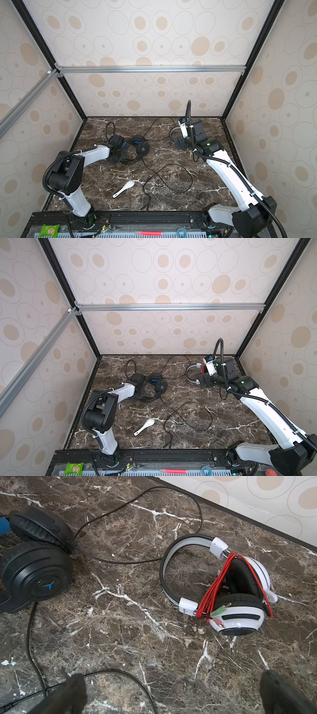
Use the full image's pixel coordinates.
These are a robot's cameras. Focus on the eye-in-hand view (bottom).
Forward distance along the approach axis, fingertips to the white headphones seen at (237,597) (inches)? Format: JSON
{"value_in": 7.6}
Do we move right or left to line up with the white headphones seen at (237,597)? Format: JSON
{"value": "right"}
